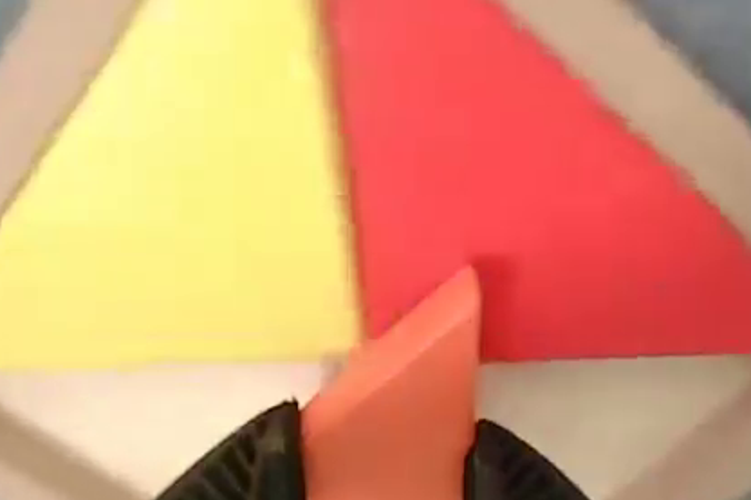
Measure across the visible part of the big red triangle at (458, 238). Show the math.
Real span ~ 4.6 cm
Opposite edges: (366, 335), (595, 95)
Span in the image = sqrt((595 - 366)**2 + (335 - 95)**2) = 332 px
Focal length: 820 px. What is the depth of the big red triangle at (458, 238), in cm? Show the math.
Distance from the camera = focal length * real span / span in the image = 820 * 4.6 / 332 = 11.4 cm
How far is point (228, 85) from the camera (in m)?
0.104
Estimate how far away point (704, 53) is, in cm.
11.2
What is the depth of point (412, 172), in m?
0.110
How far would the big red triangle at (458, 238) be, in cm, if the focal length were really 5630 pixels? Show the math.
Distance from the camera = focal length * real span / span in the image = 5630 * 4.6 / 332 = 78.0 cm
